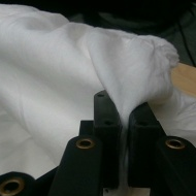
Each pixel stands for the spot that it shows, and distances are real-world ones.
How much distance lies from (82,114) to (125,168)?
56 mm

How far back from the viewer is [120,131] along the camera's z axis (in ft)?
0.267

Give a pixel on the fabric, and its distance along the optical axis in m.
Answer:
(83, 62), 0.124 m

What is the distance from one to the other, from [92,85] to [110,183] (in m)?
0.053

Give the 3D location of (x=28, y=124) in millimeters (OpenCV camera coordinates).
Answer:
(-50, 19, 162)

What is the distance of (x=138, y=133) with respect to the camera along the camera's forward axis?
0.077m

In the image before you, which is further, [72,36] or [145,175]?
[72,36]

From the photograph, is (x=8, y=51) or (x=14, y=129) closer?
(x=8, y=51)

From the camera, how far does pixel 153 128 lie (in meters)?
0.076

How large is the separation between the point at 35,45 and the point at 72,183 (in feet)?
0.370

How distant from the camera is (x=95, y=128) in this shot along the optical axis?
0.258 feet

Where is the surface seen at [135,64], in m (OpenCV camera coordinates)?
(0.019, -0.017, 0.113)

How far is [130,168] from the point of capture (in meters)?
0.080

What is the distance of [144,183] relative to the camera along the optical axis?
0.264 feet

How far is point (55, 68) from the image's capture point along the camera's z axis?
5.27 inches

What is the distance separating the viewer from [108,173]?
3.18 inches

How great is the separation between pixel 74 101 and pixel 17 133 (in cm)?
25.3
